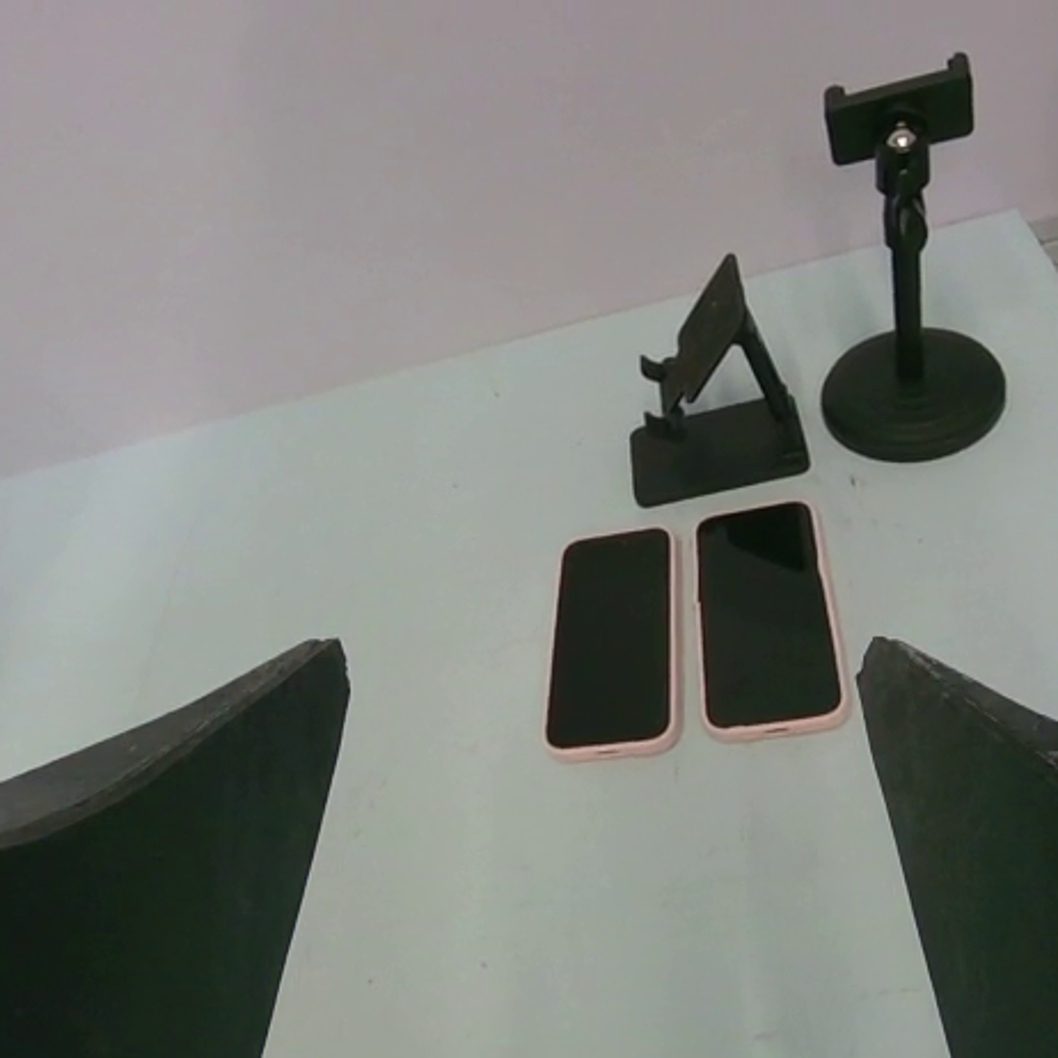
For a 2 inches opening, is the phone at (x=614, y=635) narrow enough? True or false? false
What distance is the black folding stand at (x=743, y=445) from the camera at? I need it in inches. 22.9 inches
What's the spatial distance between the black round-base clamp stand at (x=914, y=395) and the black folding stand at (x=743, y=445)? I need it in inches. 4.3 inches
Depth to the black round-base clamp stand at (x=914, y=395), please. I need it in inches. 21.8 inches
